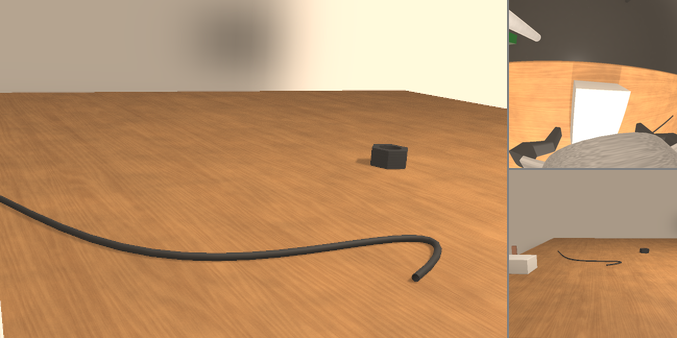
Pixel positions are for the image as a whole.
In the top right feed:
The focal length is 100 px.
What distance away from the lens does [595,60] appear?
3.602 ft

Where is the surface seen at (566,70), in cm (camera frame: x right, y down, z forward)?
(-4.2, -2.1, 14.4)

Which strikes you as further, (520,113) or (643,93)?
(643,93)

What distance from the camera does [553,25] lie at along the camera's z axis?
0.866m

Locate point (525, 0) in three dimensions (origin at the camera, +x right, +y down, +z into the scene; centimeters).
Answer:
(-82.3, -104.4, 64.4)

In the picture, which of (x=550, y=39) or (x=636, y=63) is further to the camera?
(x=636, y=63)

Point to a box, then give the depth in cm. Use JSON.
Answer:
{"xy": [597, 109], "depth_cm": 12.5}

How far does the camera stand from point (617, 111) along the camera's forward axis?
13.5 centimetres

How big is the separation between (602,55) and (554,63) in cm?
102.7

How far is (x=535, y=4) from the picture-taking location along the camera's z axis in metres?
0.716

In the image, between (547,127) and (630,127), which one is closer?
(547,127)

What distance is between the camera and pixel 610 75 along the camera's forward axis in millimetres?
166

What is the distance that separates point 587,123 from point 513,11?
4.776 ft

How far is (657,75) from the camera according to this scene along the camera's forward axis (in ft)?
0.656

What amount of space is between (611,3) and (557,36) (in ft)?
2.736

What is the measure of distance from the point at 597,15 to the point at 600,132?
121.2 centimetres

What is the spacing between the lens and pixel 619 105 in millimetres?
133

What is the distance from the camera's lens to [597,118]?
12.9 cm
